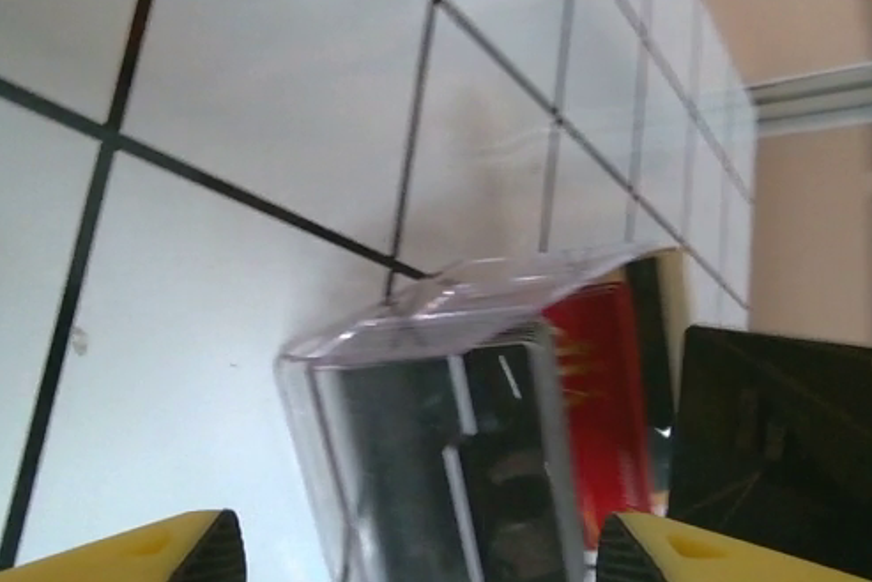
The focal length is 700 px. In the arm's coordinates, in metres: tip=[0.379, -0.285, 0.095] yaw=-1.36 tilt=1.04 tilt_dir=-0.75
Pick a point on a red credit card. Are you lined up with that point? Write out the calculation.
Red credit card: pixel (593, 321)
Spot straight below the gripper: (80, 467)
Gap right in the picture: about 0.124 m
Gap up in the picture: about 0.032 m
Picture right, in the arm's axes = (cos(yaw), sin(yaw)) = (cos(-1.36), sin(-1.36)) = (0.209, -0.978)
Picture up, in the arm's axes = (-sin(yaw), cos(yaw)) = (0.978, 0.209)
Move = gap right * picture right + gap up * picture up = 0.124 * (0.209, -0.978) + 0.032 * (0.978, 0.209) = (0.057, -0.115) m
New position = tip + move = (0.379, -0.285) + (0.057, -0.115) = (0.436, -0.400) m
Distance to move = sqrt(0.057^2 + (-0.115)^2) = 0.128 m
Lined up (within 0.02 m)? 0.128 >= 0.02, so no
